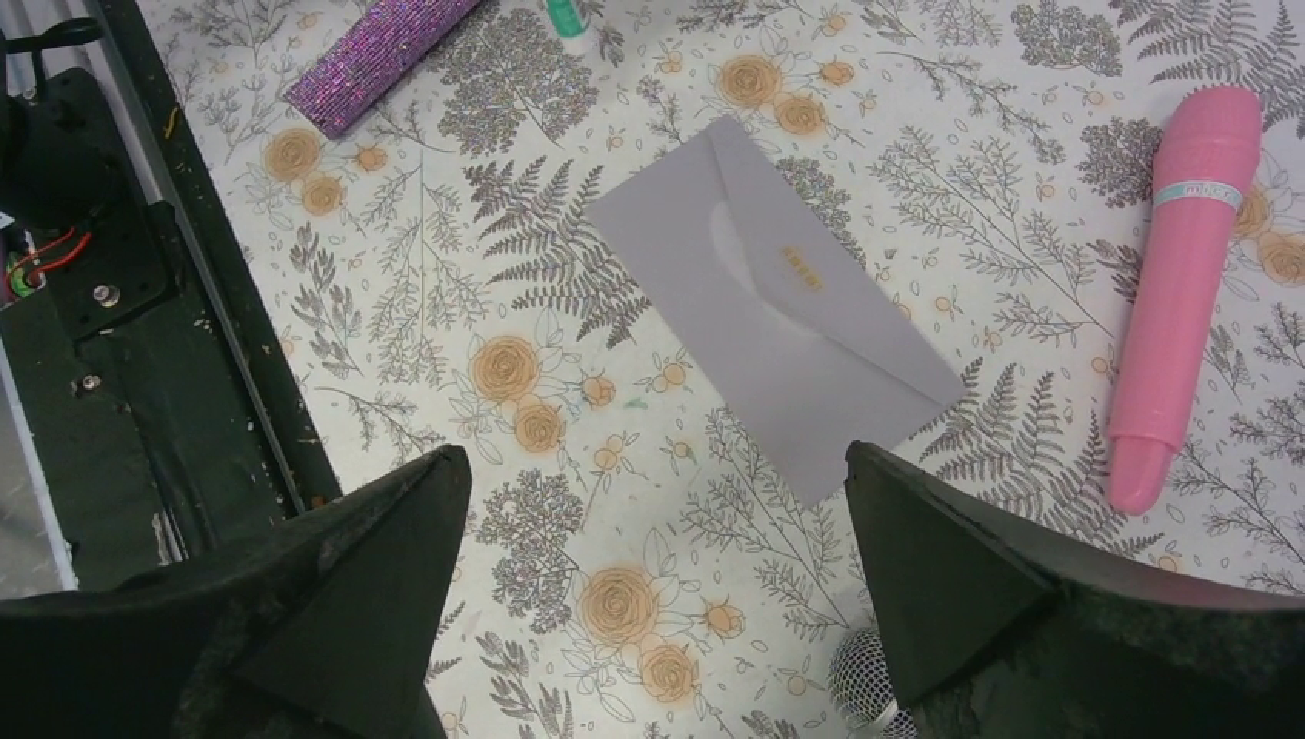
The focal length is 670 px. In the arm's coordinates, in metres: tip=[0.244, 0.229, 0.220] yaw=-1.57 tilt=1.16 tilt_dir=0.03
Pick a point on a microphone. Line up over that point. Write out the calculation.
Microphone: pixel (867, 707)
Where the gripper would land: (693, 524)
Error right in the image ≈ 0.074 m
Error up in the image ≈ -0.082 m
Image right, in the arm's axes = (cos(yaw), sin(yaw)) = (cos(-1.57), sin(-1.57)) = (0.001, -1.000)
Image up, in the arm's axes = (-sin(yaw), cos(yaw)) = (1.000, 0.001)
Move = error right × image right + error up × image up = 0.074 × (0.001, -1.000) + (-0.082) × (1.000, 0.001) = (-0.082, -0.074) m
Target = tip + move = (0.244, 0.229) + (-0.082, -0.074) = (0.162, 0.155) m
Distance to move = √((-0.082)² + (-0.074)²) = 0.110 m
Lined up before the move (within 0.02 m)? 0.110 ≥ 0.02, so no
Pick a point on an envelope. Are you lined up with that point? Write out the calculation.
Envelope: pixel (831, 377)
Where the gripper would land: (693, 524)
Error right in the image ≈ 0.078 m
Error up in the image ≈ 0.078 m
Image right, in the arm's axes = (cos(yaw), sin(yaw)) = (cos(-1.57), sin(-1.57)) = (0.001, -1.000)
Image up, in the arm's axes = (-sin(yaw), cos(yaw)) = (1.000, 0.001)
Move = error right × image right + error up × image up = 0.078 × (0.001, -1.000) + 0.078 × (1.000, 0.001) = (0.078, -0.078) m
Target = tip + move = (0.244, 0.229) + (0.078, -0.078) = (0.322, 0.151) m
Distance to move = √(0.078² + (-0.078)²) = 0.110 m
Lined up (within 0.02 m)? 0.110 ≥ 0.02, so no
